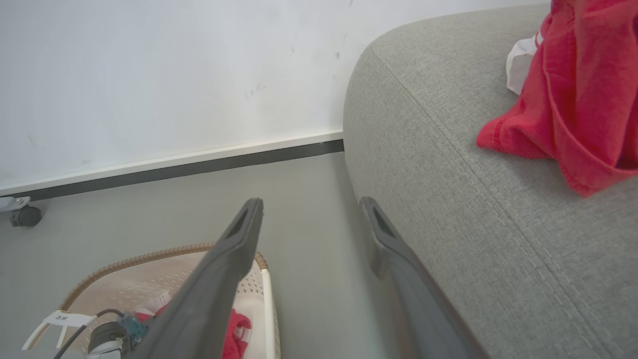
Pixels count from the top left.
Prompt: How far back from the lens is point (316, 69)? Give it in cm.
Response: Point (316, 69) sits about 49.5 cm away.

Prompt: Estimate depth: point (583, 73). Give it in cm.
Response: 10.8 cm.

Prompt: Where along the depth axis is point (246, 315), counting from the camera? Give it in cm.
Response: About 40.0 cm.

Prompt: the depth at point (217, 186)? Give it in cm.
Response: Around 62.5 cm.

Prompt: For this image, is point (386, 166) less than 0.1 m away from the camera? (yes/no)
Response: no

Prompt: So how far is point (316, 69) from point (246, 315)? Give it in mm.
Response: Roughly 484 mm in a straight line.

